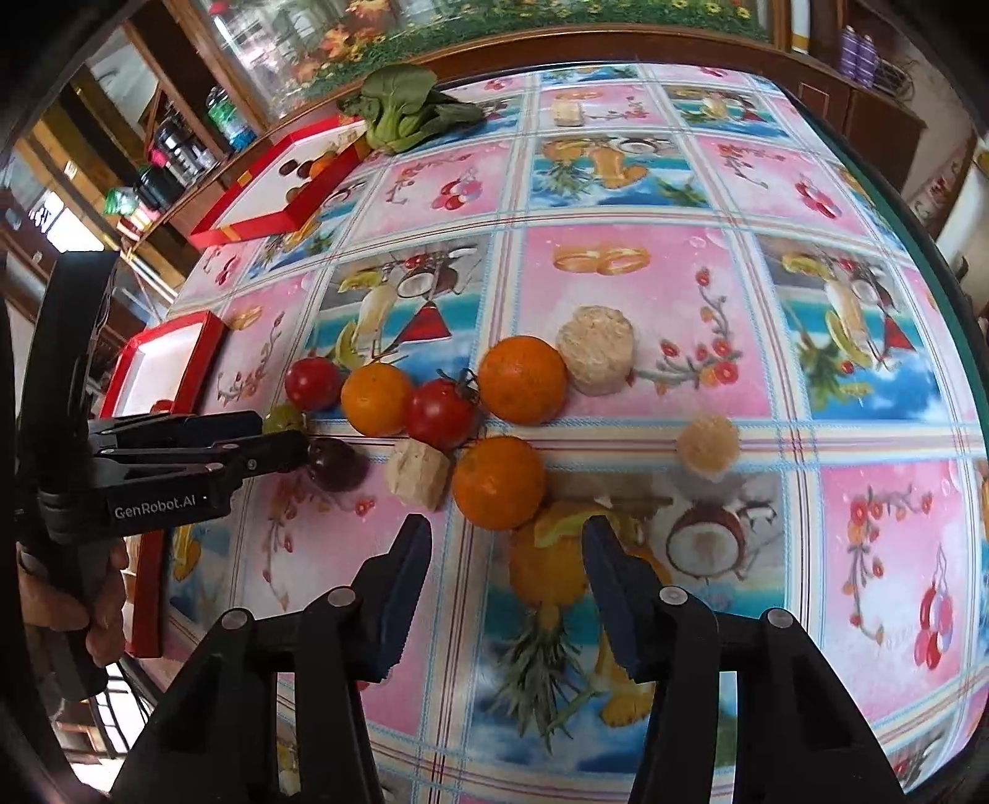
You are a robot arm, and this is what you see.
Q1. To push the red tomato at (314, 381) aside, should the gripper travel along the left or right part of the frame?
A1. left

Q2. Printed on a clear overhead transparency and flipped over, which side of the red tomato at (314, 381) would the orange at (520, 375) show up on, left or right?
A2. left

